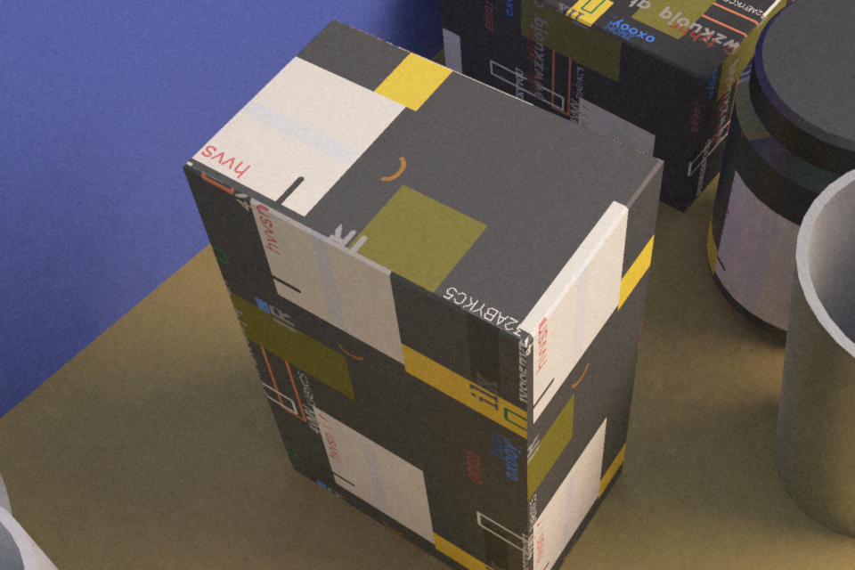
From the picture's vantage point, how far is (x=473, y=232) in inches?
10.01

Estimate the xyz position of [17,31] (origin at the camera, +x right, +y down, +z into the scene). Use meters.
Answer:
(-0.119, -0.073, 0.337)

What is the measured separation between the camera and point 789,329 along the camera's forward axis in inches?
12.88

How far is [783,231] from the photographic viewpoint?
1.209 ft

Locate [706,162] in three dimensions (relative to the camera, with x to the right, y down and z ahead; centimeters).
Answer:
(10.6, -4.6, 44.1)

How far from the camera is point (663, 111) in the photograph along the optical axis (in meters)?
0.418

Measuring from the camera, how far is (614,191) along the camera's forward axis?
0.258 metres

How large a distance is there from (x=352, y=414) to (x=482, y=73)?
198mm

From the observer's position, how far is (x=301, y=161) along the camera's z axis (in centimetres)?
27.0

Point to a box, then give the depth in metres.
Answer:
[435,294], 0.245 metres

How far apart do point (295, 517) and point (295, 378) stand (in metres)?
0.077

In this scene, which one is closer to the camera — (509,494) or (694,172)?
(509,494)

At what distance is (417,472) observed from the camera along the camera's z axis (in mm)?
328

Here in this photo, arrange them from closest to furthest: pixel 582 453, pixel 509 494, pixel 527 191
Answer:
pixel 527 191
pixel 509 494
pixel 582 453

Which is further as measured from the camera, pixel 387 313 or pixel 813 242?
pixel 813 242

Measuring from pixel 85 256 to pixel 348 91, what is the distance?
166mm

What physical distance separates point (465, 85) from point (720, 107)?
0.170 meters

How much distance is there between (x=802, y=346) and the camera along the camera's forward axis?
1.025 feet
